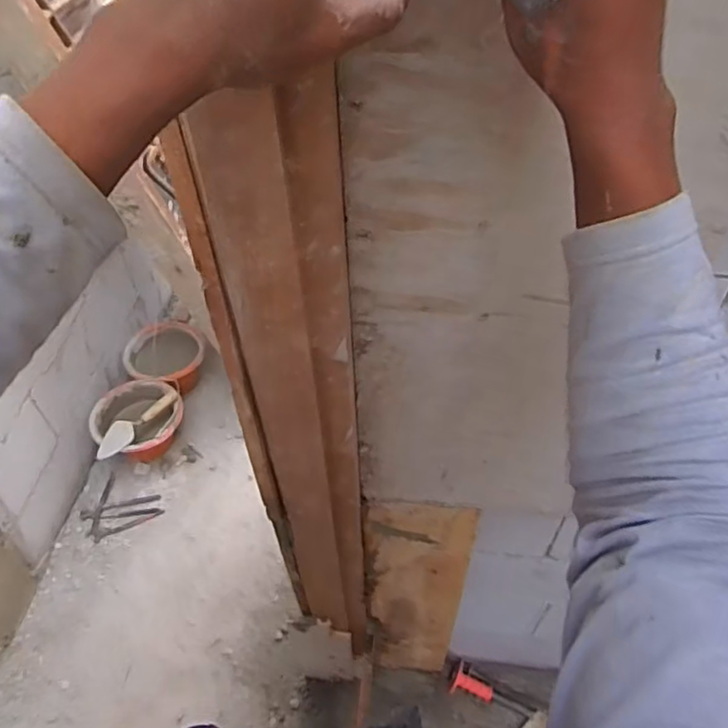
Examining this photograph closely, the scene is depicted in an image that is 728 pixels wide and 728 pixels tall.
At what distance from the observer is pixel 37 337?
1.063 ft

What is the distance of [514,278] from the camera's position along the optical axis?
20.96 inches

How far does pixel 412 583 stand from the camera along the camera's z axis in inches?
41.13

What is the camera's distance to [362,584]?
3.381 ft

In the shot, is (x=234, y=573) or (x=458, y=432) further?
(x=234, y=573)

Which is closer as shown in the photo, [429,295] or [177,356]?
[429,295]

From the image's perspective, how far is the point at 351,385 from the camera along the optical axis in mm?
668

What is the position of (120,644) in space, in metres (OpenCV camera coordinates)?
(-0.611, 0.705, 1.493)

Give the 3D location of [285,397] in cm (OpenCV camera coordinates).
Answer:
(-8.4, 3.6, 63.8)

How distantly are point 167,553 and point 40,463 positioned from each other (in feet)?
1.345

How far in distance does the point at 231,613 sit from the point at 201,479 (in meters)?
0.388

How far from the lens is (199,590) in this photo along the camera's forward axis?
156.3cm

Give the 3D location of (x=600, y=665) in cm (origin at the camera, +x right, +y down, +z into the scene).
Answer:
(11.5, 14.6, 28.9)

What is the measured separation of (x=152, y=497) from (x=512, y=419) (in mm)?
1408

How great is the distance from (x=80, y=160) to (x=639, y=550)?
33.5 cm

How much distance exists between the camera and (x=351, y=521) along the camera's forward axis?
88.9 centimetres

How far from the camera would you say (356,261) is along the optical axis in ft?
1.813

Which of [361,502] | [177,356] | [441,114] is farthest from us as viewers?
[177,356]

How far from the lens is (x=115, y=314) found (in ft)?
6.078

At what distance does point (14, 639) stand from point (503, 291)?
1.523 meters

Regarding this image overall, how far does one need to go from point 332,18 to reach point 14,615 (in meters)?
1.639

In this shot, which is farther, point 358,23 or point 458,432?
point 458,432

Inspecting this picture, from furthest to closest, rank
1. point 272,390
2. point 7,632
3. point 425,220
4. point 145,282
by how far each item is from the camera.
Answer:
1. point 145,282
2. point 7,632
3. point 272,390
4. point 425,220
